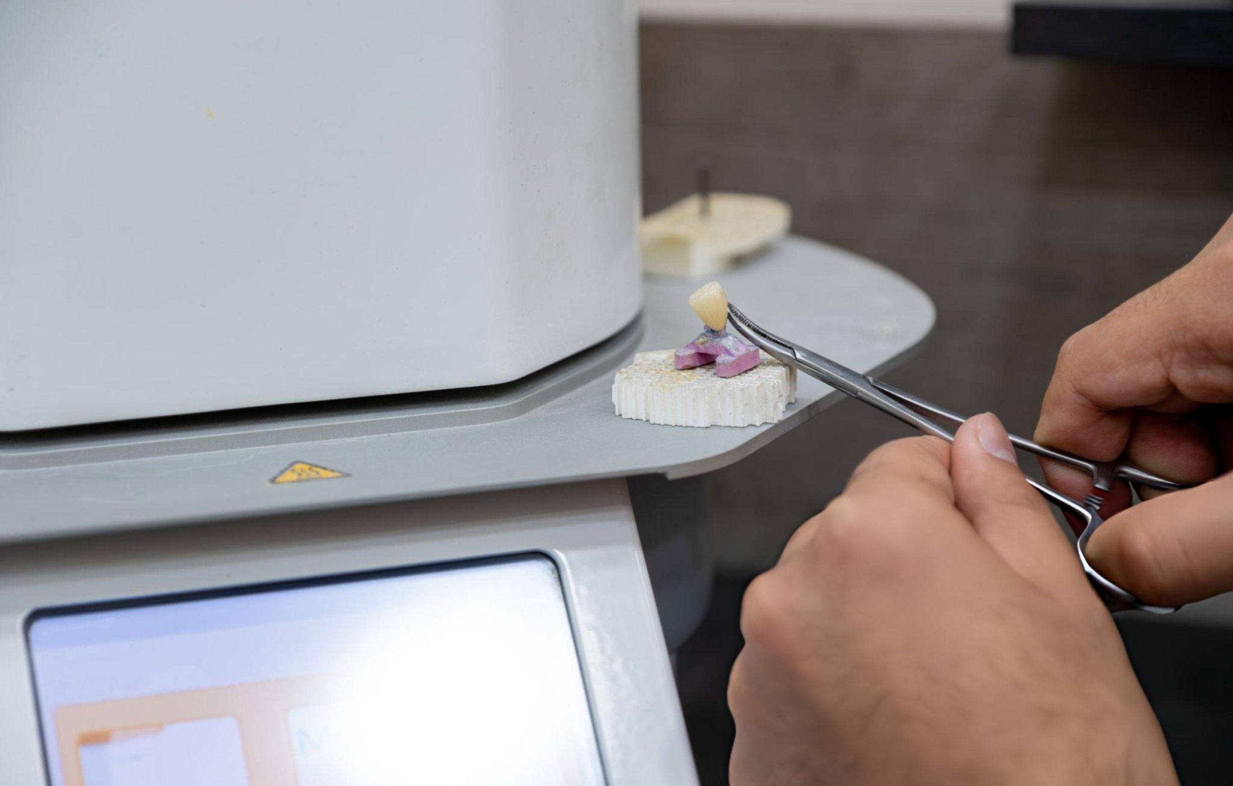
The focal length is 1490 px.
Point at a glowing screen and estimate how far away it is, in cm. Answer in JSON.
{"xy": [323, 684], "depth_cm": 37.5}
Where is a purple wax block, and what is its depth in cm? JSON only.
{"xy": [718, 353], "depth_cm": 41.2}
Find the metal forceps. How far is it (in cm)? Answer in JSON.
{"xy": [927, 426], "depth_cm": 41.2}
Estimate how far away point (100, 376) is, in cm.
39.3
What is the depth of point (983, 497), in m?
0.372
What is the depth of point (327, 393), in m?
0.409
